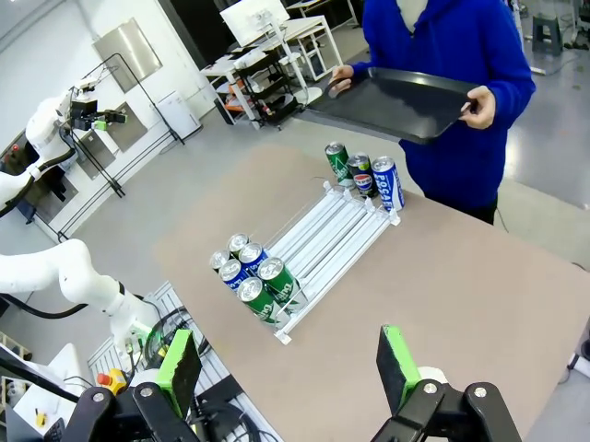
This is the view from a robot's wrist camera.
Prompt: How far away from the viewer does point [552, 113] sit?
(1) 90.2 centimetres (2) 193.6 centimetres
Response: 2

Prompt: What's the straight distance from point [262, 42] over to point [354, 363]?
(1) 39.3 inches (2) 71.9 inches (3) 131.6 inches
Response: 3

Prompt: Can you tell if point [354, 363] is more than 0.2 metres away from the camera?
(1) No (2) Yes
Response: 2

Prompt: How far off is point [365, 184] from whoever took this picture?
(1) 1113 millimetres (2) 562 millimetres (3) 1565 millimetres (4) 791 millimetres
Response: 4

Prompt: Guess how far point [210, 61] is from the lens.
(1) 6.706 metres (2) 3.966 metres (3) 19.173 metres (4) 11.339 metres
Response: 2

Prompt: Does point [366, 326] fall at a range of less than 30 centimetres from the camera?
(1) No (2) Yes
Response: 1

